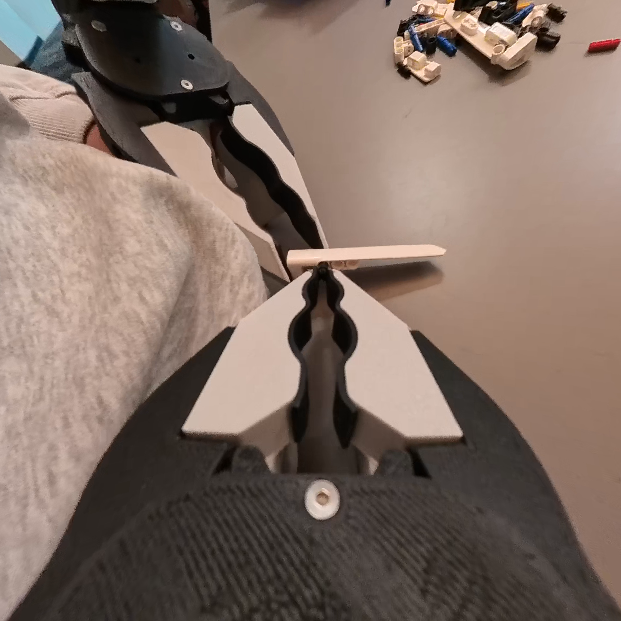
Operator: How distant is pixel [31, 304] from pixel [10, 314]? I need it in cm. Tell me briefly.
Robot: A straight line from pixel [10, 314] to pixel [31, 304] would be 0.5 centimeters long.
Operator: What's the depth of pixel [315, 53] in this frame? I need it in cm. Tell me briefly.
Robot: The estimated depth of pixel [315, 53] from the camera is 27.3 centimeters.
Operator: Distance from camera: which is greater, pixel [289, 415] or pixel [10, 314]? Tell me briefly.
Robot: Ranking pixel [289, 415] and pixel [10, 314] by depth, the farther comes out as pixel [10, 314].
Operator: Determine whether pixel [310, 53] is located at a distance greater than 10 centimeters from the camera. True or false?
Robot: True.
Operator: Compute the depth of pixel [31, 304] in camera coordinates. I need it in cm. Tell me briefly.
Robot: From where the picture was taken, pixel [31, 304] is about 9.5 centimeters away.
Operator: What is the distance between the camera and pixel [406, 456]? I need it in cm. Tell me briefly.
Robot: Relative to the camera, pixel [406, 456] sits at a depth of 6.0 centimeters.
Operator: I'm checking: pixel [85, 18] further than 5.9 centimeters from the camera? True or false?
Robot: True.
